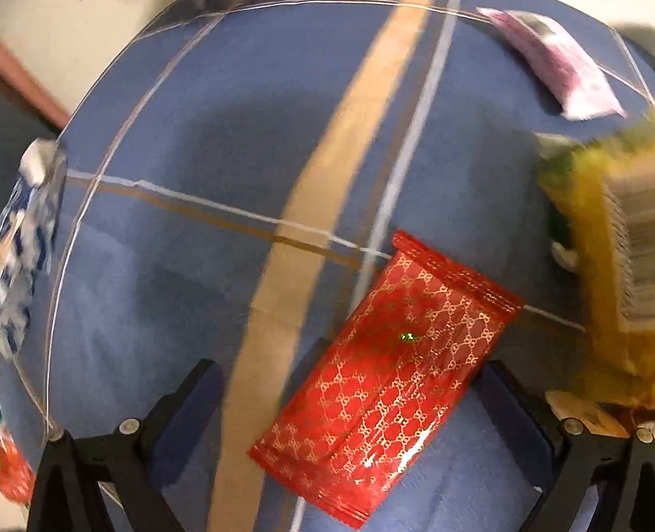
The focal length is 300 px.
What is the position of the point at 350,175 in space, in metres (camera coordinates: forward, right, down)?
(0.140, 0.011, -0.043)

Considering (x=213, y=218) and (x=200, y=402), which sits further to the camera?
(x=213, y=218)

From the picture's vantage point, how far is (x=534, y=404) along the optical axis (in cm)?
6.9

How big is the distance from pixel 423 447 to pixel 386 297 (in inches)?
2.39

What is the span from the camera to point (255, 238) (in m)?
0.141

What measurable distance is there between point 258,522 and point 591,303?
0.171m

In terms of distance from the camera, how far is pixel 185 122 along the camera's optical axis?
0.181 meters

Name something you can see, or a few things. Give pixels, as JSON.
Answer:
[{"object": "blue-white packet", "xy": [22, 243]}]

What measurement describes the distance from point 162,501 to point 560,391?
0.483 ft

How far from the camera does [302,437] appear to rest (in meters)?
0.105

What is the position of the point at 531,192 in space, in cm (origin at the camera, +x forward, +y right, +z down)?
(12.0, 9.9, -3.7)

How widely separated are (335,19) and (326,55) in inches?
2.33

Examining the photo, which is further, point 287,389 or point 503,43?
point 503,43

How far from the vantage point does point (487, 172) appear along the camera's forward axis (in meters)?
0.127

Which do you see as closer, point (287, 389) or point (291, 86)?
point (287, 389)

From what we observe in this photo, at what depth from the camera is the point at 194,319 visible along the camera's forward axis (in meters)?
0.137

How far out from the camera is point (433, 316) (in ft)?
0.349

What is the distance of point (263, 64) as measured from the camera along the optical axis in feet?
0.597
